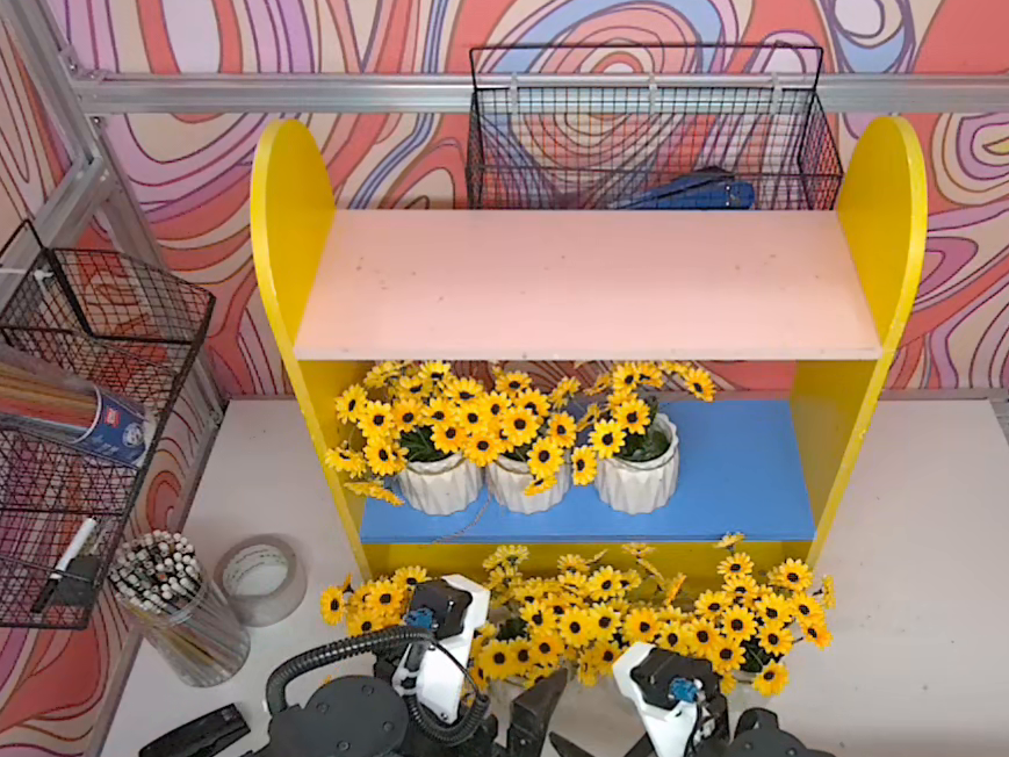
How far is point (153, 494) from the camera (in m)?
1.103
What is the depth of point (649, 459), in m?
0.873
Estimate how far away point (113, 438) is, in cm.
76.1
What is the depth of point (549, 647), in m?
0.825
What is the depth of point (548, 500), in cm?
90.9
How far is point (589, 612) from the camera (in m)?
0.827
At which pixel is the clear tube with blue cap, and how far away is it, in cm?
(120, 426), 77.0 cm
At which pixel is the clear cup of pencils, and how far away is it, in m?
(157, 577), 0.815 m
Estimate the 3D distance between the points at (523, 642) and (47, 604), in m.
0.411
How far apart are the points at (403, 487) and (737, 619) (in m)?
0.371
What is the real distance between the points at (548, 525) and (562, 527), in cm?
1.5
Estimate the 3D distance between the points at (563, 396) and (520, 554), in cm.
17.6
